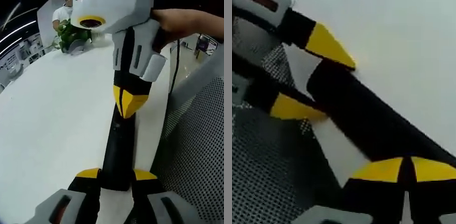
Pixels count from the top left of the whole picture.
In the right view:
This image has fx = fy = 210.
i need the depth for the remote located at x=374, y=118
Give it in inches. 5.9 inches.
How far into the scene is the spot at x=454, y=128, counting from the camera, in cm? 12.8 centimeters.
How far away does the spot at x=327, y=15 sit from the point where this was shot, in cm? 20.3 centimeters.
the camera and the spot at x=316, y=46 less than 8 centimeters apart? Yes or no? No.
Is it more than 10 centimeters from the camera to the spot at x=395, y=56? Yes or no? Yes.
